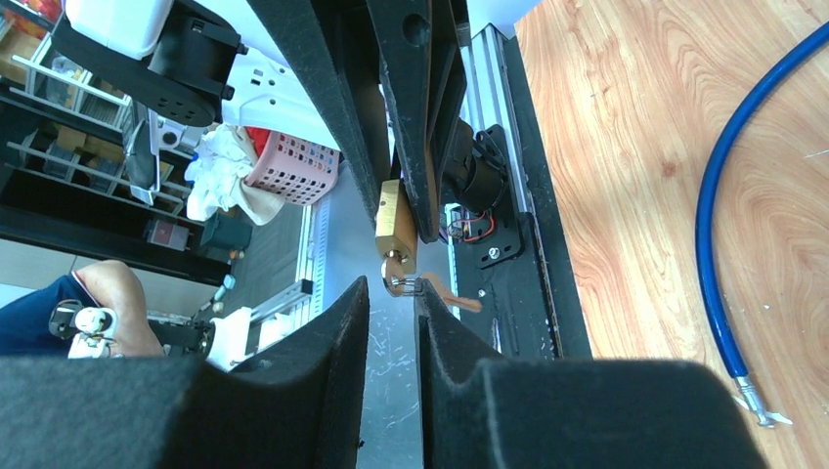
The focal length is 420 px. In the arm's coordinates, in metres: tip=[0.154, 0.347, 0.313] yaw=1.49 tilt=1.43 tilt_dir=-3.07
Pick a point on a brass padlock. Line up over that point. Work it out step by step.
Brass padlock: at (395, 234)
Where the gripper would land: (393, 287)
Error right in the picture: about 0.009 m
Error up in the picture: about 0.016 m
Picture right, in the arm's axes = (cos(yaw), sin(yaw)) = (cos(1.49), sin(1.49)) = (0.081, 0.997)
Picture up, in the arm's axes = (-sin(yaw), cos(yaw)) = (-0.997, 0.081)
Move = error right * picture right + error up * picture up = 0.009 * (0.081, 0.997) + 0.016 * (-0.997, 0.081) = (-0.015, 0.010) m
Goal = tip + move = (0.154, 0.347) + (-0.015, 0.010) = (0.139, 0.357) m
Distance to move = sqrt((-0.015)^2 + 0.010^2) = 0.018 m
Lined up already (within 0.02 m)? 0.018 < 0.02, so yes
